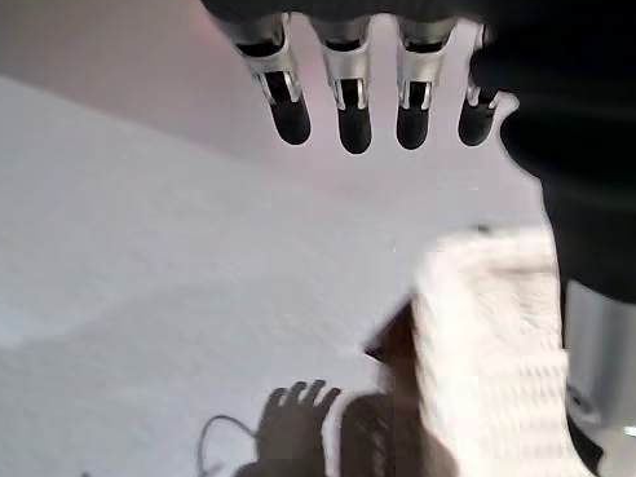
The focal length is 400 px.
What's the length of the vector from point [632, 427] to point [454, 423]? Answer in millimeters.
86 mm
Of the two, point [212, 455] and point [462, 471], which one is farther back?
Point [212, 455]
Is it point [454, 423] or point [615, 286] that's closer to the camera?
Point [615, 286]
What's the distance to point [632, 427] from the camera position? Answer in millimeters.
70 mm
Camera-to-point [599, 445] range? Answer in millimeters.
77 mm
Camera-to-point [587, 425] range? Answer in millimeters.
76 mm
